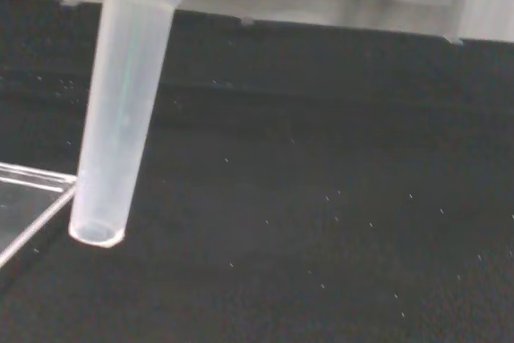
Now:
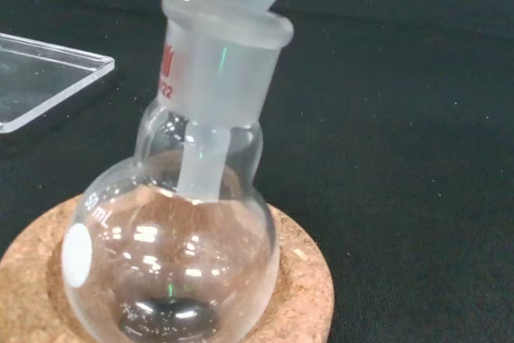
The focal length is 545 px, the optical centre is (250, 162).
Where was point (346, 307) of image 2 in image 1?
out of view
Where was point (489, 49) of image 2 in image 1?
[438, 124]
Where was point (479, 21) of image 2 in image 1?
[426, 90]
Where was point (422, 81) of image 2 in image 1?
[378, 170]
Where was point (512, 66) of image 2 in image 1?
[460, 143]
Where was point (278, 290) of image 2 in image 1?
out of view
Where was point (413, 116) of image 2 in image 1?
[373, 214]
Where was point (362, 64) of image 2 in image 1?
[320, 154]
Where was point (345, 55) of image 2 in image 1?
[304, 144]
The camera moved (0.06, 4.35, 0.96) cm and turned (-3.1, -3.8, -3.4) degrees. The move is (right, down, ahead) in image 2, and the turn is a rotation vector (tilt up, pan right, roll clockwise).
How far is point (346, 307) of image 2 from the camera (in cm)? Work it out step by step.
In image 1: out of view, so can't triangulate
Depth ≈ 16.9 cm
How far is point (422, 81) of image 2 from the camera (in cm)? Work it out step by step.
In image 1: (378, 170)
Lens distortion: small
Corrected for the turn = (378, 170) rotated by (3.1, 3.8, 3.4) degrees = (417, 149)
Disparity in y = 149 − 81 = 68 px
Pixels from centre = 149 − 162 = -13 px
Depth = (focal length × move down − pixels from centre × move ahead) ÷ disparity = (545 × 4.35 − (-13) × 0.96) ÷ 68 = (2370.75 − (-12.48)) ÷ 68 = 2383.23 ÷ 68 = 35.0 cm
